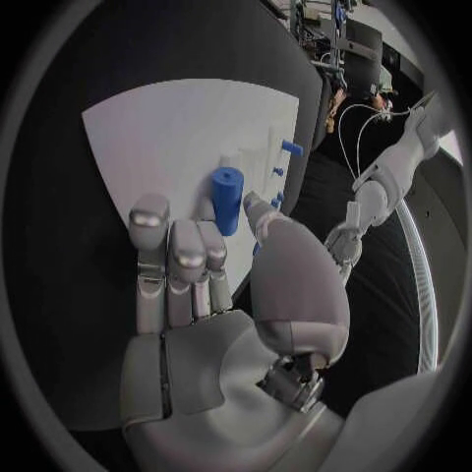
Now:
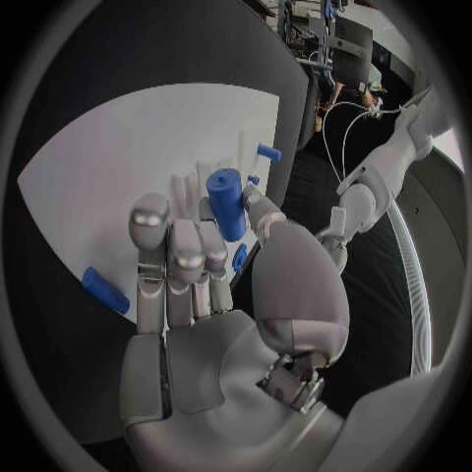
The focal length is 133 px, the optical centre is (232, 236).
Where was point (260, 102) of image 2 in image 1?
[284, 103]
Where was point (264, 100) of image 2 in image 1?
[284, 101]
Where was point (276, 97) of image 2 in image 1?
[295, 98]
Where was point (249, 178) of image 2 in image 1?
[274, 170]
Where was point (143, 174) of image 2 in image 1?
[197, 150]
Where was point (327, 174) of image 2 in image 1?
[339, 175]
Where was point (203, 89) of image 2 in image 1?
[244, 88]
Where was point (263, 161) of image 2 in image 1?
[285, 156]
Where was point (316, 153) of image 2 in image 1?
[328, 155]
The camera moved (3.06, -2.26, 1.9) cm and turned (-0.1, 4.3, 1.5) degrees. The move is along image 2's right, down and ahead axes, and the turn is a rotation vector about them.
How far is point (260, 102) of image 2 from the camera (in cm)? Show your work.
In image 1: (284, 103)
Lens distortion: too large to triangulate
Depth ≈ 17.9 cm
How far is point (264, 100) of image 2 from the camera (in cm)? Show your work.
In image 1: (284, 101)
Lens distortion: too large to triangulate
Depth ≈ 18.4 cm
